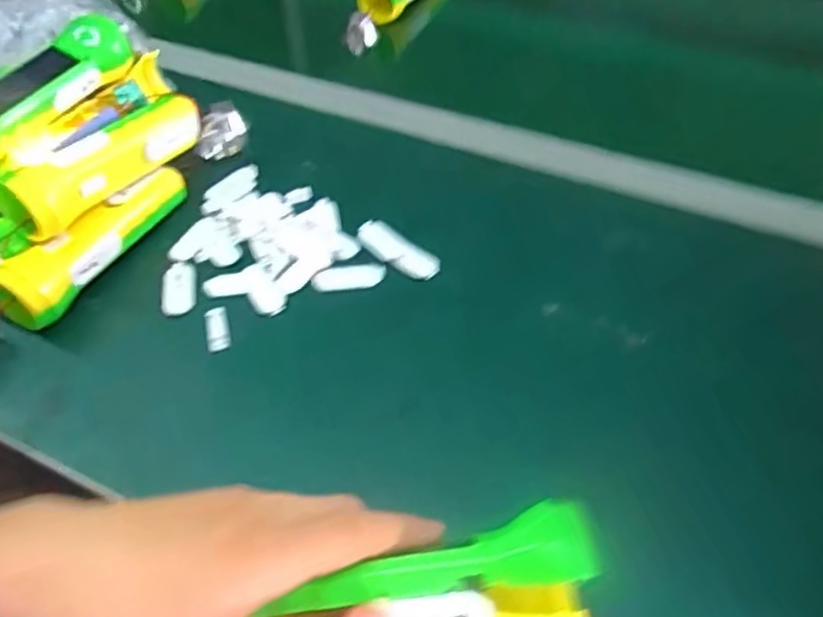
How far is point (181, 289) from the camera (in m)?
0.498
